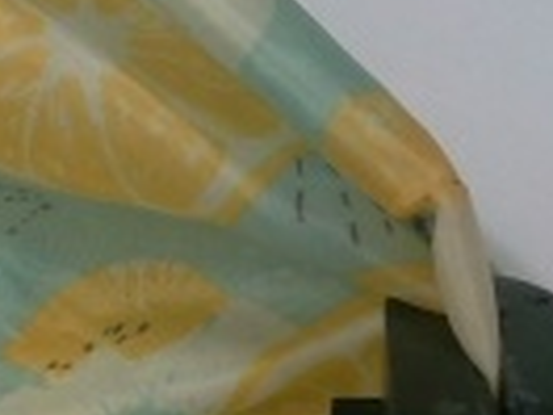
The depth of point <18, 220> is 117 mm.
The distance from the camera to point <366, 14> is 229 mm.
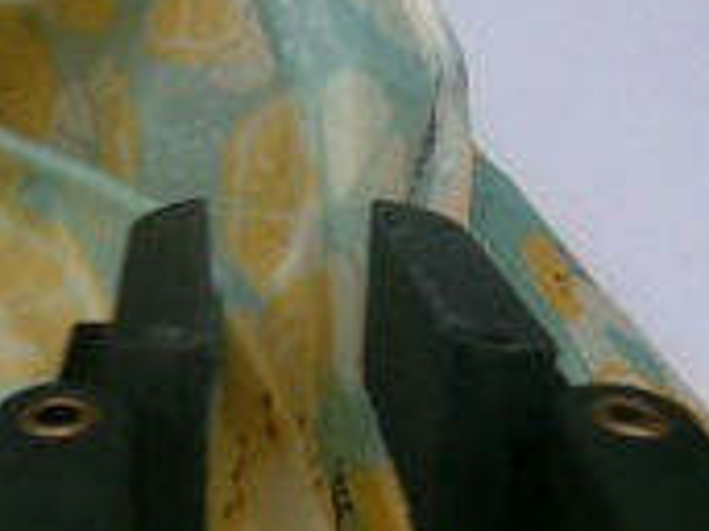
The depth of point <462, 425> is 79 mm.
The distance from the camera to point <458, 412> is 78 mm.
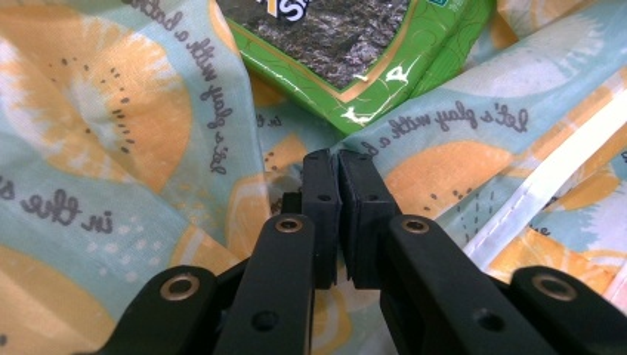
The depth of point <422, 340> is 61 mm.
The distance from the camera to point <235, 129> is 111 mm.
